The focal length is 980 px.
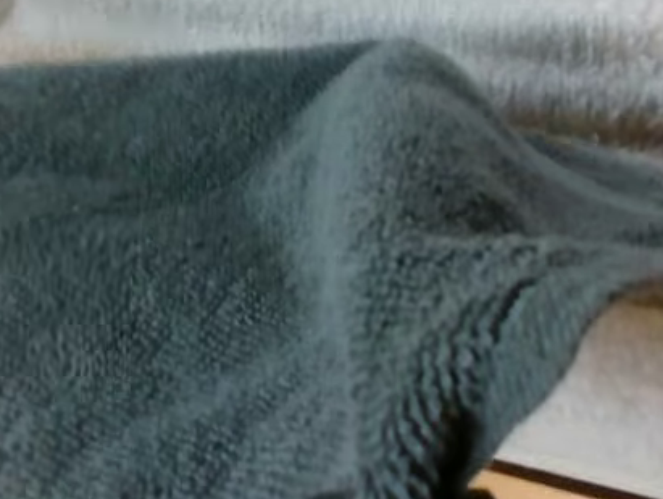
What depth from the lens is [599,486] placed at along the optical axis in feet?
1.232

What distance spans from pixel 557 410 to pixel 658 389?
0.133ft

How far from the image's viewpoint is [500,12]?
15.34 inches

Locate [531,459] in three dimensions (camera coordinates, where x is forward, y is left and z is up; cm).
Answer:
(39.0, -8.1, -8.4)

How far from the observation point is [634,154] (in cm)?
36.4

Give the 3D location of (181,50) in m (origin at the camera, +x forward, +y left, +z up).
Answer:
(0.476, 0.071, 0.094)

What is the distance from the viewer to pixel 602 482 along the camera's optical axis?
0.375 metres

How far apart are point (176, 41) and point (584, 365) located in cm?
24.4

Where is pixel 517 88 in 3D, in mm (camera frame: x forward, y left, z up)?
(388, -72, 63)

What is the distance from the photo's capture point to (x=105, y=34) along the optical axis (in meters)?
0.501

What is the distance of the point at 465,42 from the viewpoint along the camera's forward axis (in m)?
0.398

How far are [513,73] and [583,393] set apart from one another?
12.7 centimetres

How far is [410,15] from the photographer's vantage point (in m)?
0.410

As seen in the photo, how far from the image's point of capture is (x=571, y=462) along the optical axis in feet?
1.250

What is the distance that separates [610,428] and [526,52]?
0.148 m

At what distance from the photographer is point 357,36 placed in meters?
0.424
